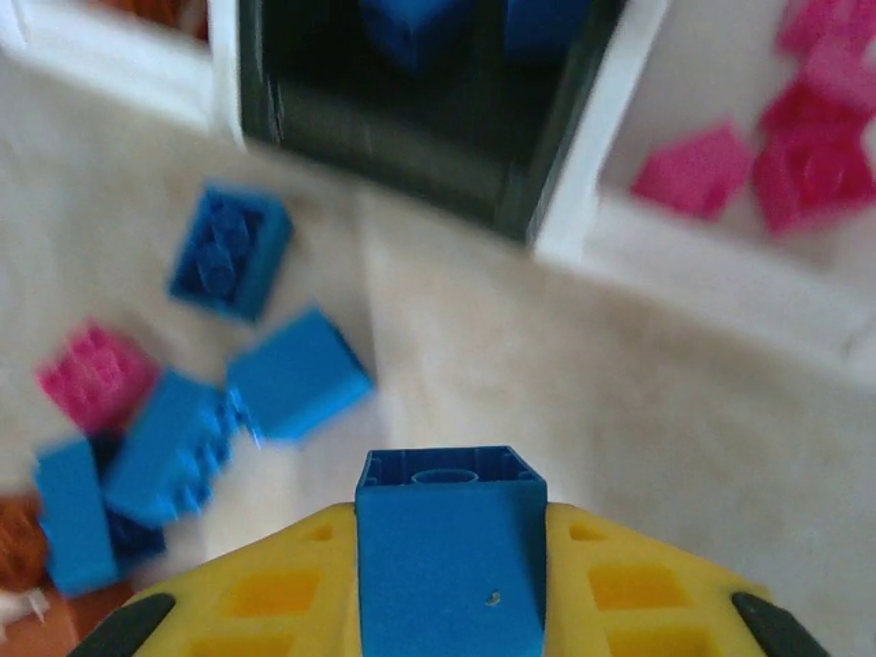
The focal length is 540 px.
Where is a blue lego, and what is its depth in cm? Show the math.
Location: (303, 375)
Opposite edges: (241, 417), (348, 345)
Span in pixels = √((348 − 241)² + (417 − 345)²) = 129 px
Real span ≈ 4.5 cm
Depth = focal length × real span / span in pixels = 540 × 4.5 / 129 = 18.8 cm
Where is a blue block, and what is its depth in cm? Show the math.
Location: (448, 519)
Opposite edges: (359, 551), (545, 551)
Span in pixels = 545 − 359 = 186 px
Real span ≈ 2.6 cm
Depth = focal length × real span / span in pixels = 540 × 2.6 / 186 = 7.5 cm
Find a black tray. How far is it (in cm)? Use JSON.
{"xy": [299, 67], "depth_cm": 20.8}
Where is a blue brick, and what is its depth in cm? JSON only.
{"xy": [412, 30], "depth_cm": 21.5}
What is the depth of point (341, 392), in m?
0.18
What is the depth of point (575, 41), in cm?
15.1
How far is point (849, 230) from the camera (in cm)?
20.9
